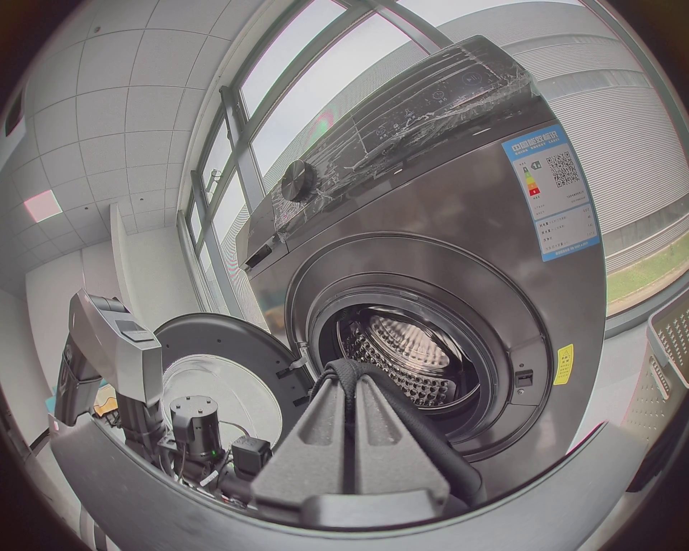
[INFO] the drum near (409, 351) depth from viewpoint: 54.1 cm
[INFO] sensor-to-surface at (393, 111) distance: 15.1 cm
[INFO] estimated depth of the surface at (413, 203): 17.4 cm
